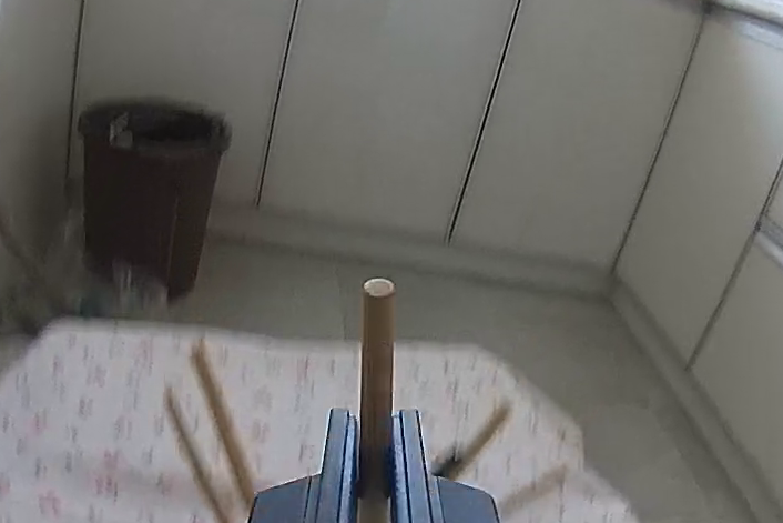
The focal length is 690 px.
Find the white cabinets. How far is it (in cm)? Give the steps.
Pixel: (390, 71)
Edge pixels: (289, 46), (487, 96)
Size in pixels = sqrt((487 - 289)**2 + (96 - 46)**2) = 204 px
Real size ~ 38.9 cm
Depth = focal length * real size / size in pixels = 690 * 38.9 / 204 = 131.6 cm
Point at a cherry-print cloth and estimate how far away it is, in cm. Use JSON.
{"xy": [23, 495], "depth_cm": 43.4}
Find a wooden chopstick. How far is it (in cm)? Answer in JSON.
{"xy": [374, 341], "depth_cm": 12.9}
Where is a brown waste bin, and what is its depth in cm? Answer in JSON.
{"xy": [150, 193], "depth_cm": 101.8}
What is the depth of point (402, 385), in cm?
66.3
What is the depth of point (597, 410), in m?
1.171
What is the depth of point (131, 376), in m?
0.580
